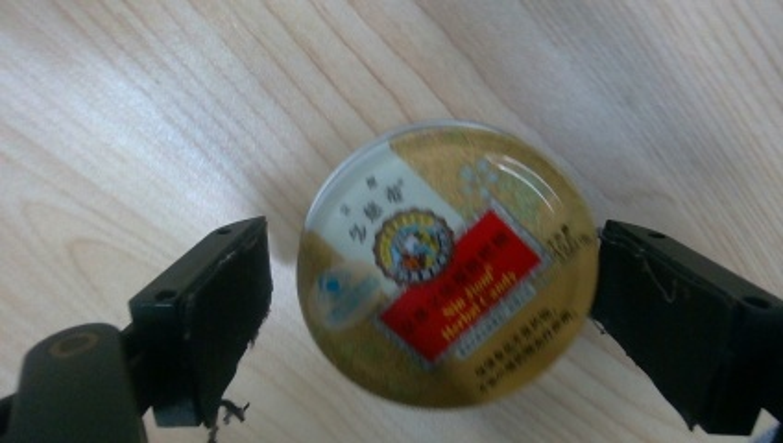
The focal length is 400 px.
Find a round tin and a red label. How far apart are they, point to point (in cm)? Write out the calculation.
Round tin: pixel (447, 266), depth ≈ 9.2 cm
Red label: pixel (442, 307), depth ≈ 9.5 cm
Gap in the image plane ≈ 1.0 cm
Depth gap = 9.5 − 9.2 = 0.3 cm
Distance = √(gap in the image plane² + depth gap²) = √(1.0² + 0.3²) = 1.0 cm
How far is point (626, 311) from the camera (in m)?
0.083
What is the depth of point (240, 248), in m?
0.080
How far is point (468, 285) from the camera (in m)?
0.094
